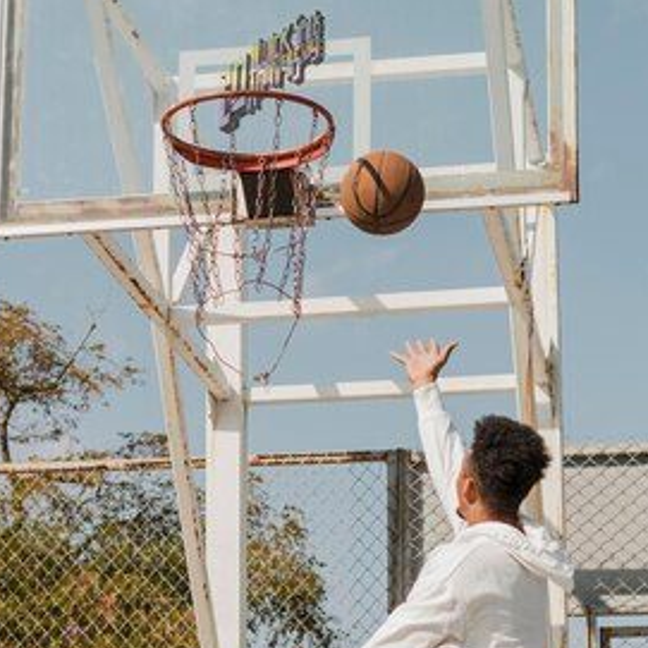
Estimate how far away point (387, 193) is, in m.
4.609
